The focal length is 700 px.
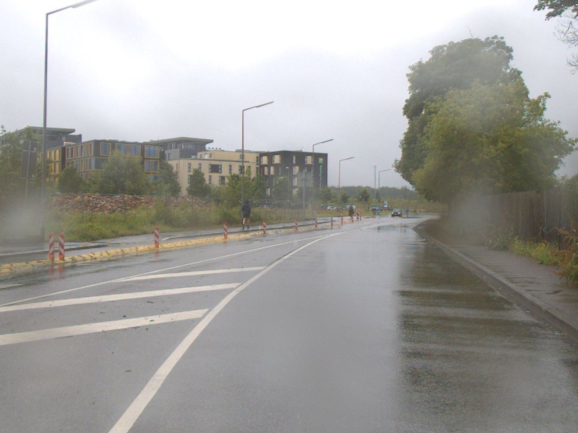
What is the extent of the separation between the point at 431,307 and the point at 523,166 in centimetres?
3278

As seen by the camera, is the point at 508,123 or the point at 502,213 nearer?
the point at 502,213

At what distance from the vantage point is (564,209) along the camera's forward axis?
19410 millimetres

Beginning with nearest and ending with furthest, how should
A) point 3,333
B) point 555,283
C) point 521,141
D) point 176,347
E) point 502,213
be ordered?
point 176,347, point 3,333, point 555,283, point 502,213, point 521,141

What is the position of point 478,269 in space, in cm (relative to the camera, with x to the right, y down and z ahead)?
(478, 127, 1764)

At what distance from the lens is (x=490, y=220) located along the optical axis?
30369 mm

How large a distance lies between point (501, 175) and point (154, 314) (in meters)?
30.5

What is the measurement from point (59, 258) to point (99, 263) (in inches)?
40.8

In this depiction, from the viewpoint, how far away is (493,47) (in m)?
59.7

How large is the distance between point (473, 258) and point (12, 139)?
26774mm

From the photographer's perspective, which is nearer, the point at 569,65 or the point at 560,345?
the point at 560,345

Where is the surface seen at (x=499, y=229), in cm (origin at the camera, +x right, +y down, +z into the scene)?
(779, 47, 2584)

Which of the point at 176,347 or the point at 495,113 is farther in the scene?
the point at 495,113

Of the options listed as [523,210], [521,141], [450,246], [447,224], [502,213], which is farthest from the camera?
[447,224]

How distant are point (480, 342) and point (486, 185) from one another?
98.3 feet

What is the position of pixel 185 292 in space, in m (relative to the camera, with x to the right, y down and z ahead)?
(-1.76, 1.24, 12.01)

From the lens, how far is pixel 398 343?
8056 mm

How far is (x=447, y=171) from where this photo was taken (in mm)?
39421

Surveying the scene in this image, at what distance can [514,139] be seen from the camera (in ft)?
124

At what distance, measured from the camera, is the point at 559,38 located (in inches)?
1027

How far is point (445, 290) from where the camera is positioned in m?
13.4

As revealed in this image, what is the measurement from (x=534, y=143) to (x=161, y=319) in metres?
32.9

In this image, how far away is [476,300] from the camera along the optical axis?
11.9 m
